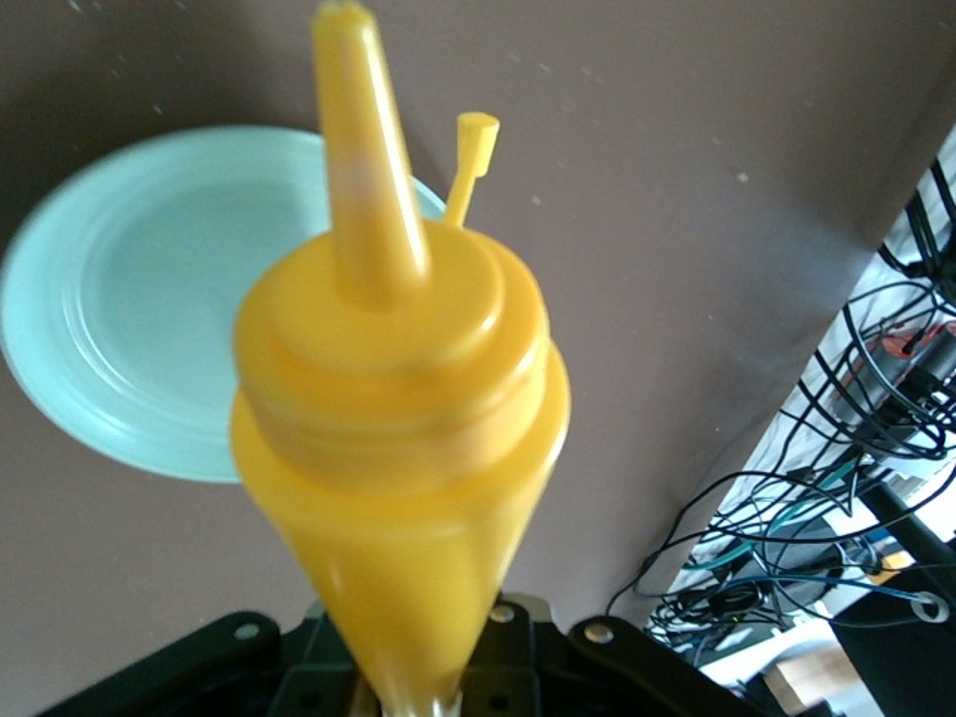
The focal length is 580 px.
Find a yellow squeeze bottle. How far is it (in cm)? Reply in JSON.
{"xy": [404, 404], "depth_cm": 7.0}
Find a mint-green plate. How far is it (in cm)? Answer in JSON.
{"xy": [130, 269], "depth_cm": 23.7}
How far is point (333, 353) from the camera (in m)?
0.07
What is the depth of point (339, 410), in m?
0.07
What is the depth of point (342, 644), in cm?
10.6
